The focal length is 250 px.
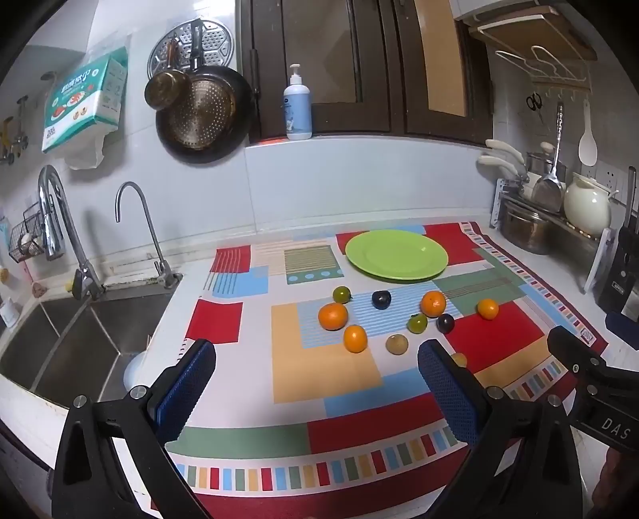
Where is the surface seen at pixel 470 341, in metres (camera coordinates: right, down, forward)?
(0.217, 0.100, 0.287)

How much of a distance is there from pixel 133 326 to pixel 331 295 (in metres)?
0.524

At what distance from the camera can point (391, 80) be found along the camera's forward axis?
1.549 feet

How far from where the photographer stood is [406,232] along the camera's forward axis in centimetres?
56.5

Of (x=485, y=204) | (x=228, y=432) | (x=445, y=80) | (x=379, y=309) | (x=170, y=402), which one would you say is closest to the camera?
(x=170, y=402)

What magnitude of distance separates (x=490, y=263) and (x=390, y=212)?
0.280 m

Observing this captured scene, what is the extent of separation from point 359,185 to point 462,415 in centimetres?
55.1

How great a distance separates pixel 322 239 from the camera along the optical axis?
0.574 metres

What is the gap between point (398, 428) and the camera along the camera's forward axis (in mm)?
203

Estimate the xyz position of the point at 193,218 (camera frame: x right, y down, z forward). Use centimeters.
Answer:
(-29.7, -12.6, 52.8)

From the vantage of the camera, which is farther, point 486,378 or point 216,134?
point 216,134

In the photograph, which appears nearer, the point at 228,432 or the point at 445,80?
the point at 228,432

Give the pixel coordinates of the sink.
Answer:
(80, 339)

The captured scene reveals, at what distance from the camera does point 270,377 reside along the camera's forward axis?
273mm

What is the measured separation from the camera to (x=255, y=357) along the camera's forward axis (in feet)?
0.983

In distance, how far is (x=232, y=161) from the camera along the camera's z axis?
18.83 inches

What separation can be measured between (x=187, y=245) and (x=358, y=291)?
1.391ft

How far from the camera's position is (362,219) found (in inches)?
22.98
